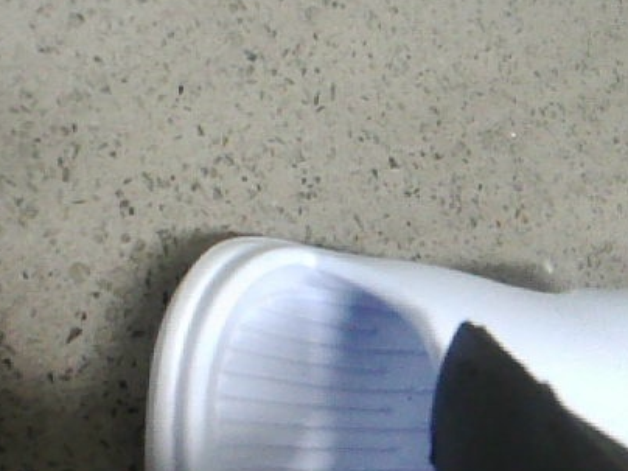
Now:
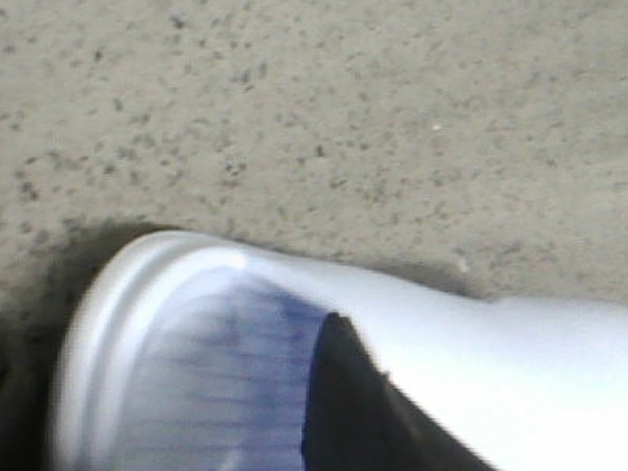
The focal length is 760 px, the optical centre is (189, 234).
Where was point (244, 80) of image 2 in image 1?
[315, 101]
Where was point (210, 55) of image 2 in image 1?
[282, 81]
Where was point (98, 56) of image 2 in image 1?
[181, 90]
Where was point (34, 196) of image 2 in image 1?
[132, 211]
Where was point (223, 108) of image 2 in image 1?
[296, 127]
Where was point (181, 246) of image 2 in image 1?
[255, 248]
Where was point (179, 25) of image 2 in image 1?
[252, 57]
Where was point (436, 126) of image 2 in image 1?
[512, 134]
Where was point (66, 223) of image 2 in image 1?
[159, 233]
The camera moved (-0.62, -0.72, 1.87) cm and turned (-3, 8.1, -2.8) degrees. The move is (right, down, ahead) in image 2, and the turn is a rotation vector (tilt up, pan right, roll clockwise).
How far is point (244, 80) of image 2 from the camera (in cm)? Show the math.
Match in image 1: (315, 101)
Lens distortion: small
Without the rotation = (315, 101) rotated by (3, -8.1, 2.8) degrees = (214, 65)
Shift in x = 214 − 244 = -30 px
Pixels from centre = 214 − 189 = 25 px
Depth = (focal length × move right − pixels from centre × move ahead) ÷ shift = (760 × (-0.62) − 25 × 1.87) ÷ (-30) = (-471.2 − 46.75) ÷ (-30) = -517.95 ÷ (-30) = 17.3 cm
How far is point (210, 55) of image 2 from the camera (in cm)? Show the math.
Match in image 1: (282, 81)
Lens distortion: small
Without the rotation = (282, 81) rotated by (3, -8.1, 2.8) degrees = (183, 43)
Shift in x = 183 − 210 = -27 px
Pixels from centre = 183 − 189 = -6 px
Depth = (focal length × move right − pixels from centre × move ahead) ÷ shift = (760 × (-0.62) − (-6) × 1.87) ÷ (-27) = (-471.2 − (-11.22)) ÷ (-27) = -459.98 ÷ (-27) = 17.0 cm
